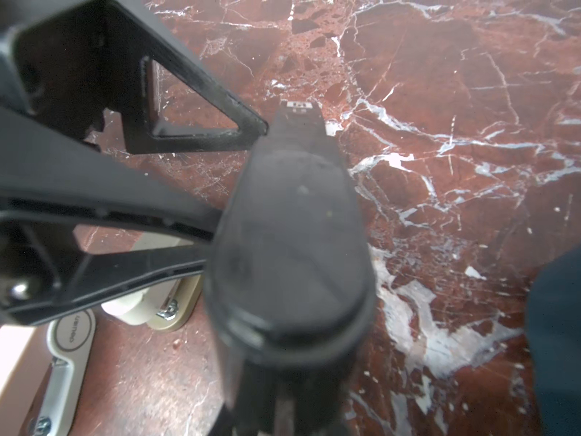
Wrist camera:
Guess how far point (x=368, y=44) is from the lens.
Point (x=368, y=44) is at a depth of 0.212 m.

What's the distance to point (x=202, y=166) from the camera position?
The scene depth at point (x=202, y=166) is 0.182 m.

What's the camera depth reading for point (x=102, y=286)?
The camera is separated from point (x=102, y=286) by 0.075 m.

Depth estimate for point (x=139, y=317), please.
In this image, the depth of point (x=139, y=317) is roughly 0.106 m.

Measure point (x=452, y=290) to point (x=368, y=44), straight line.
The Euclidean distance from point (x=452, y=290) to point (x=368, y=44) measures 0.192 m.

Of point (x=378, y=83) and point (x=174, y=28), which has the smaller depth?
Between point (x=378, y=83) and point (x=174, y=28), the one that comes first in depth is point (x=378, y=83).

